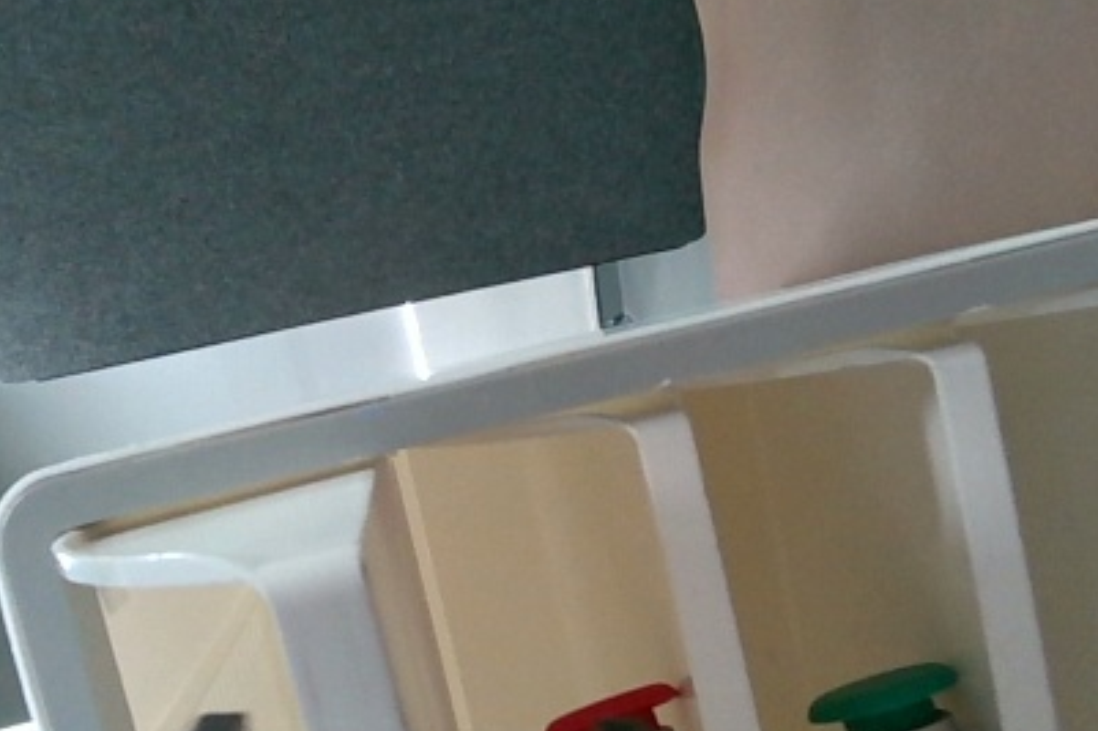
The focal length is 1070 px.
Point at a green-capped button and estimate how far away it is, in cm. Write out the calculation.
Location: (877, 707)
Edges: (827, 722), (950, 686)
Span in the image = √((950 − 827)² + (722 − 686)²) = 128 px
Physical span ≈ 3.1 cm
Distance from the camera = focal length × physical span / span in the image = 1070 × 3.1 / 128 = 25.9 cm
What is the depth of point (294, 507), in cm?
17.9
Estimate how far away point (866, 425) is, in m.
0.26
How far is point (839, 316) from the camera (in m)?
0.22
